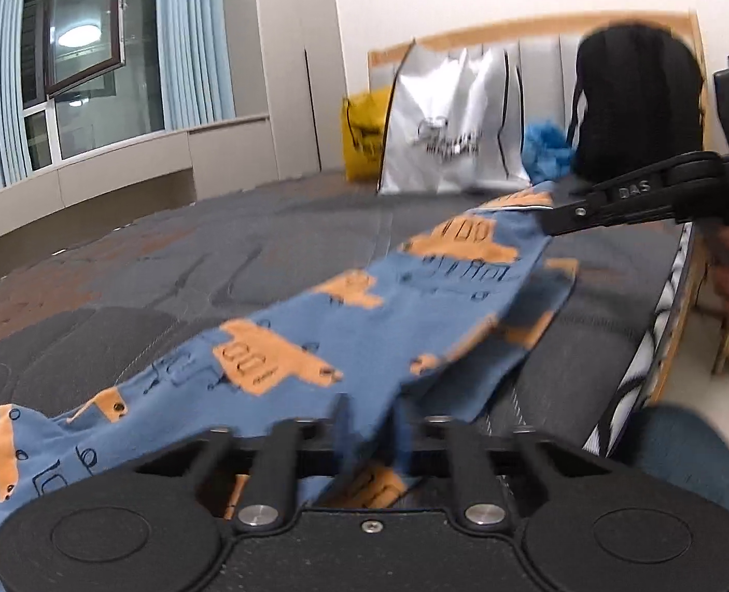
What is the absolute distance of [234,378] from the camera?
0.190 metres

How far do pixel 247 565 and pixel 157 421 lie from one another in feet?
0.445

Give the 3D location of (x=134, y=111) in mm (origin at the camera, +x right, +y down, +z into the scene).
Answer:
(-1477, -1191, 1949)

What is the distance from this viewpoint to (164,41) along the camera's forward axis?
1.676 meters

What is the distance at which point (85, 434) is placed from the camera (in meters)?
0.159

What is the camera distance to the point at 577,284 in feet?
0.958

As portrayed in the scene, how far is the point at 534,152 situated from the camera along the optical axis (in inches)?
34.15

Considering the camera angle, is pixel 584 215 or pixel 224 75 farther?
pixel 224 75

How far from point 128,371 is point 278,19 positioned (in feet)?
7.062

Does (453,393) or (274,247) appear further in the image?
(274,247)

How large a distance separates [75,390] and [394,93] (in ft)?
2.533

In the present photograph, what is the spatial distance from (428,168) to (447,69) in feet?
0.732

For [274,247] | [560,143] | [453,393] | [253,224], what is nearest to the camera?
[453,393]

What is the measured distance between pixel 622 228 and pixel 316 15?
2.156m

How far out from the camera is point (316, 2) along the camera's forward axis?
1781mm

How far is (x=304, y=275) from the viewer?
39.2cm

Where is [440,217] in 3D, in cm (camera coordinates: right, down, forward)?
(11.2, -11.6, 55.5)

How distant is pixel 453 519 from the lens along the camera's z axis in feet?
0.194

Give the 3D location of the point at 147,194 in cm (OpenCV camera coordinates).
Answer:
(-112.3, -53.0, 173.1)

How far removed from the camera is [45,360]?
0.280 meters

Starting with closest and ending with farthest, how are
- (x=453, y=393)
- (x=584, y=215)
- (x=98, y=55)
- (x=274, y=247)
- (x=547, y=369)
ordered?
(x=453, y=393), (x=547, y=369), (x=584, y=215), (x=274, y=247), (x=98, y=55)

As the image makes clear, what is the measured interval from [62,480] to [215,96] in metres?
2.408
